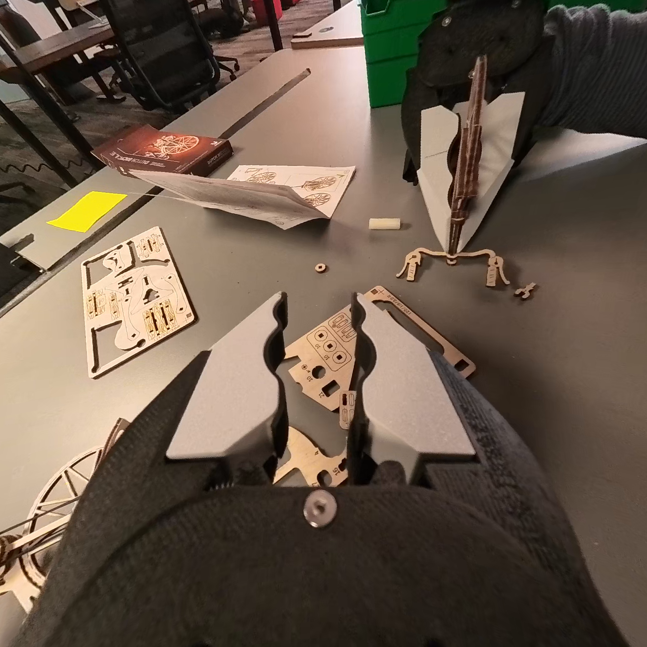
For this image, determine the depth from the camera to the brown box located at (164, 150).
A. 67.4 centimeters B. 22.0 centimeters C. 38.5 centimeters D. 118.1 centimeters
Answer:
C.
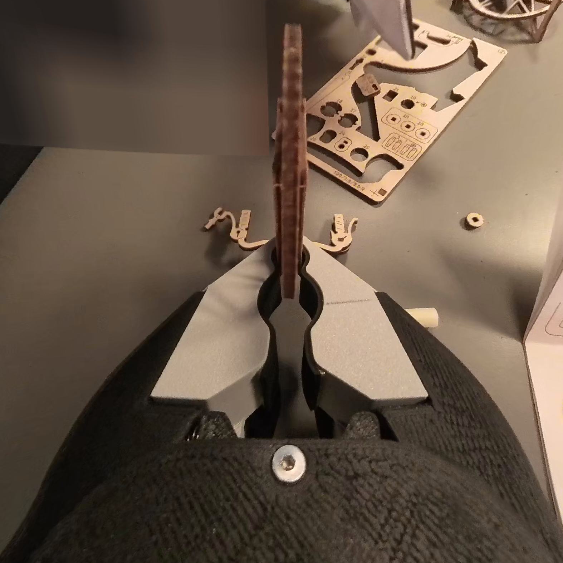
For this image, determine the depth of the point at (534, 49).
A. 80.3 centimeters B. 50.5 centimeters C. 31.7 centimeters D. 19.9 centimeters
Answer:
D.
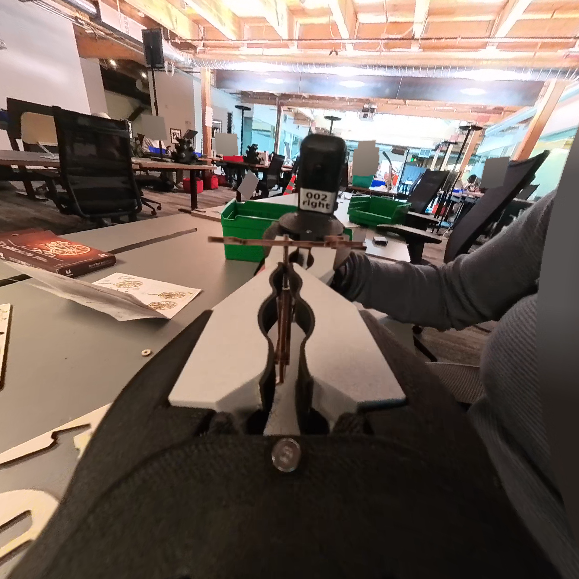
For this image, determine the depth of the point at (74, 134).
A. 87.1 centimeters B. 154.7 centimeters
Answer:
B.
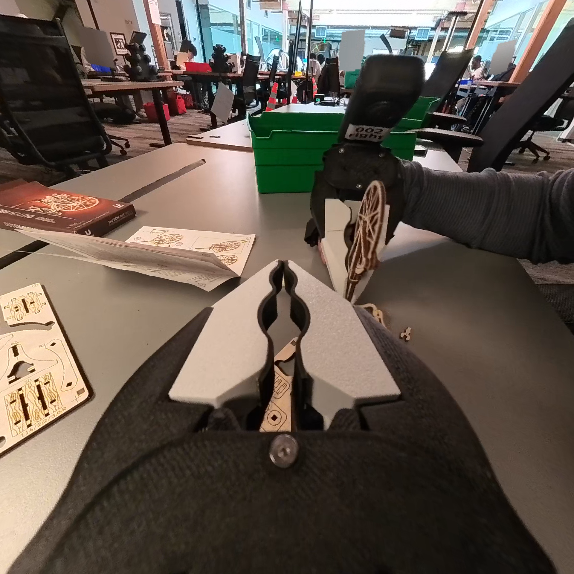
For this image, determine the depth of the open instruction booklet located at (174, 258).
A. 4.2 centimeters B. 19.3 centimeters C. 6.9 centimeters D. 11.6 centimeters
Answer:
B.
